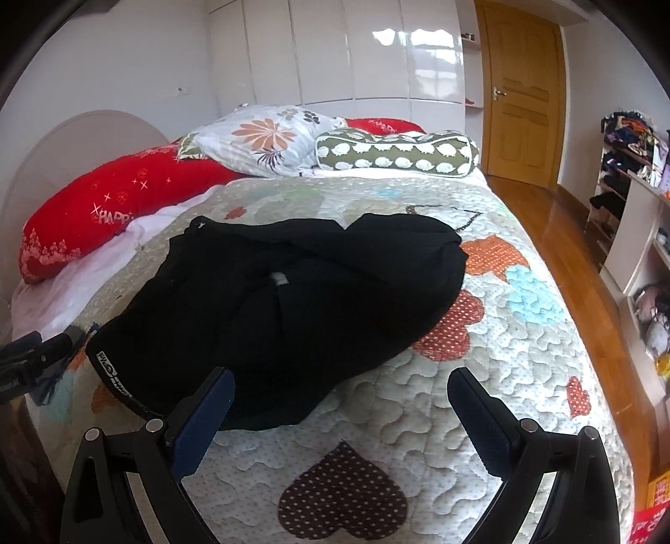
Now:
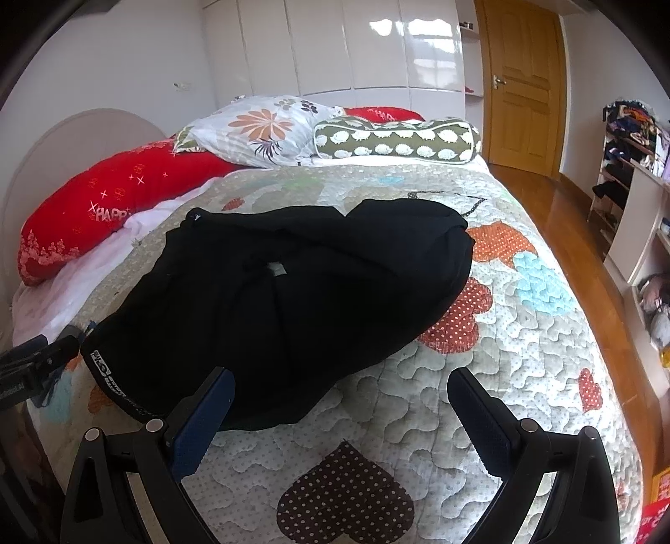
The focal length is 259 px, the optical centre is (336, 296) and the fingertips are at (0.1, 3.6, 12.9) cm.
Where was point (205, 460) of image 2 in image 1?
[208, 459]
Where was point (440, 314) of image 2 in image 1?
[434, 325]
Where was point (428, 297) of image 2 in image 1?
[422, 308]
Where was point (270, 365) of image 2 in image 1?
[273, 369]
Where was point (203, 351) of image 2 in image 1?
[207, 355]
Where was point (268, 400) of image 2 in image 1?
[271, 402]
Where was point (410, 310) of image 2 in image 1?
[404, 320]
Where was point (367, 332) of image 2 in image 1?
[364, 340]
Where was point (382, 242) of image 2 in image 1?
[379, 256]
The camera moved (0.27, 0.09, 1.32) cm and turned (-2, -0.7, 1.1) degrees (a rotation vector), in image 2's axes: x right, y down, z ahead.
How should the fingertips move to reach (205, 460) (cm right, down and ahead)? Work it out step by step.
Same point in image 1: (208, 459)
Lens distortion: too large to triangulate
Depth by eye ≈ 13.7 cm
Right of the camera ≈ -9.1 cm
Down from the camera ≈ 11.4 cm
From the fingertips = (right, down, depth) − fingertips = (-9.1, 11.4, 13.7) − (0.1, 3.6, 12.9) = (-9.2, 7.8, 0.8) cm
Between the fingers? no
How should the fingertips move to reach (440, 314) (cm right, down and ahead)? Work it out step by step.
Same point in image 1: (434, 325)
Lens distortion: small
Without the rotation = (434, 325) rotated by (2, 0.7, -1.1) degrees = (438, 314)
Disparity in x = 438 − 440 = -2 px, too small to triangulate
Depth by eye ≈ 17.6 cm
Right of the camera ≈ 7.5 cm
Down from the camera ≈ 1.3 cm
From the fingertips = (right, down, depth) − fingertips = (7.5, 1.3, 17.6) − (0.1, 3.6, 12.9) = (7.4, -2.3, 4.7) cm
Between the fingers? no
